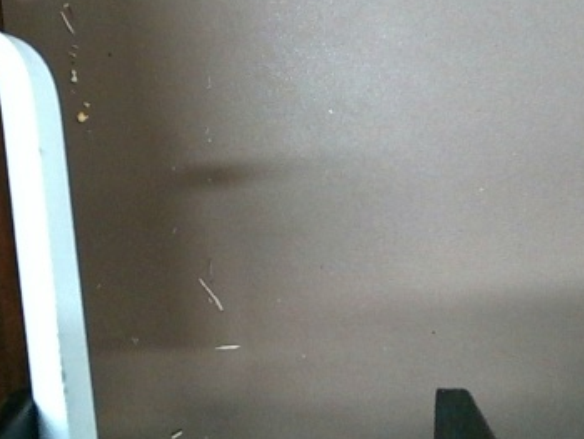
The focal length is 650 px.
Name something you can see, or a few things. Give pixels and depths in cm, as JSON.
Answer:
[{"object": "handle", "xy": [49, 251], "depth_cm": 14.2}]

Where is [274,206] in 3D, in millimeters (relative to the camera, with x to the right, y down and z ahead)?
(-7, -6, 276)

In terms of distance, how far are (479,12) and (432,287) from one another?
11.2cm

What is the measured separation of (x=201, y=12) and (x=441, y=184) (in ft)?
0.414

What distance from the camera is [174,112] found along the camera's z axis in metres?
0.282

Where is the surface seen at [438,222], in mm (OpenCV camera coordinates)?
(59, 1, 263)

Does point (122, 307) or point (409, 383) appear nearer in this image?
point (409, 383)

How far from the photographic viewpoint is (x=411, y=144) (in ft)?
0.859

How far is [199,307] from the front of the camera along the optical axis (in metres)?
0.288

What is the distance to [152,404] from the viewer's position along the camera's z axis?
296 millimetres

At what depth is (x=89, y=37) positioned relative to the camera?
288 mm

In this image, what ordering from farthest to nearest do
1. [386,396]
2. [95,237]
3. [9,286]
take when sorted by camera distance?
[95,237]
[386,396]
[9,286]

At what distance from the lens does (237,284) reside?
28.3 cm

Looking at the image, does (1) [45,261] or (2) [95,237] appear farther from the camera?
(2) [95,237]

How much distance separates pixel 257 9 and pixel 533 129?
0.405 feet

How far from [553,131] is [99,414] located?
232 mm

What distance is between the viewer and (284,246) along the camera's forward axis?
277 millimetres

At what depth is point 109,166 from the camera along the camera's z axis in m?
0.291
